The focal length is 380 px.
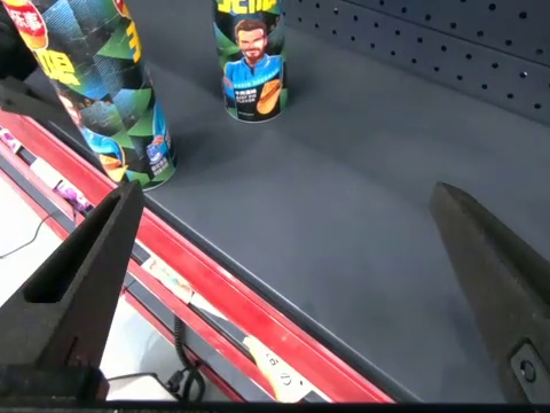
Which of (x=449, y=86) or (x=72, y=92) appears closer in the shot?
(x=72, y=92)

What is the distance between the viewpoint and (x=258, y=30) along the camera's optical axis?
11.55 inches

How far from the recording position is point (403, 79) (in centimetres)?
40.6

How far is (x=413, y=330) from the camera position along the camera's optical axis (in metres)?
0.248

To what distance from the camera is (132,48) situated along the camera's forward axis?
0.233 meters

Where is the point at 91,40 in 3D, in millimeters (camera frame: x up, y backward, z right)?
(93, -208, -104)

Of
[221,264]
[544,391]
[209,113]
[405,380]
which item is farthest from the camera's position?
[209,113]

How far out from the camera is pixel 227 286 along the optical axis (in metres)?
0.281

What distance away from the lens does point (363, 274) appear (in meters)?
0.273

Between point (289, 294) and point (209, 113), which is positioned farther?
point (209, 113)

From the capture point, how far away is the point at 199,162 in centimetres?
34.4

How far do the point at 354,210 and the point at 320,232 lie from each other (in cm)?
3.6

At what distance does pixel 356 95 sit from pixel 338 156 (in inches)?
3.51

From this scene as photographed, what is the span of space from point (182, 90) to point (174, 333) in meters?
0.809

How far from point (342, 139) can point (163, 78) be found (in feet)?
0.715

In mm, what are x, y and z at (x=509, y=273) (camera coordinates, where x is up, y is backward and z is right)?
(-15, -85, 51)

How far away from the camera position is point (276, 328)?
0.862ft

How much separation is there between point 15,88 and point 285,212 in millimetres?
273

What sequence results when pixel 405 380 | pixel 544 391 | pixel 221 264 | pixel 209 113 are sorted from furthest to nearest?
1. pixel 209 113
2. pixel 221 264
3. pixel 405 380
4. pixel 544 391

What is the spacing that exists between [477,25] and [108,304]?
1.255 feet

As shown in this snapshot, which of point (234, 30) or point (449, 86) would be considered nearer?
point (234, 30)

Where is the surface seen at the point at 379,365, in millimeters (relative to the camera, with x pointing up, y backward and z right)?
(-98, -236, 64)

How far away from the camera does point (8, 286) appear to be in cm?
127.0
